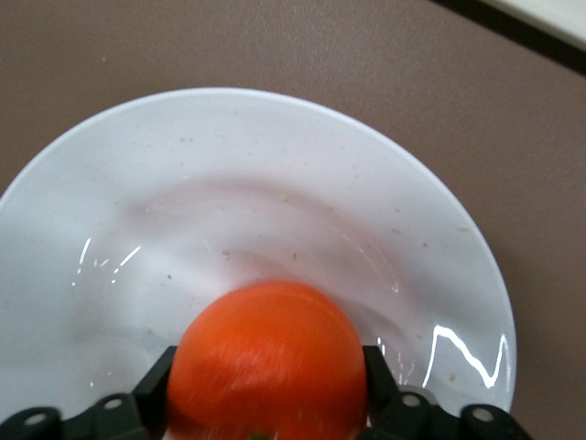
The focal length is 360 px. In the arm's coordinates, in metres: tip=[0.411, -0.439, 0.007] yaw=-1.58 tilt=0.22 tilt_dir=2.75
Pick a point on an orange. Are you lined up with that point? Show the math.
Orange: at (269, 361)
Spot straight below the gripper: (277, 342)
Error right in the image ≈ 0.007 m (measured in the arm's xy plane; from this camera angle, the point appears left of the landing spot)
Error up in the image ≈ 0.033 m (measured in the arm's xy plane; from this camera angle, the point appears below the landing spot)
Image right, in the arm's axes = (cos(yaw), sin(yaw)) = (cos(-1.58), sin(-1.58)) = (-0.009, -1.000)
Image up, in the arm's axes = (-sin(yaw), cos(yaw)) = (1.000, -0.009)
Move = error right × image right + error up × image up = 0.007 × (-0.009, -1.000) + 0.033 × (1.000, -0.009) = (0.033, -0.007) m
Goal = tip + move = (0.411, -0.439) + (0.033, -0.007) = (0.444, -0.446) m
Length of the move = √(0.033² + (-0.007)²) = 0.034 m
Lined up (within 0.02 m)? 0.034 ≥ 0.02, so no
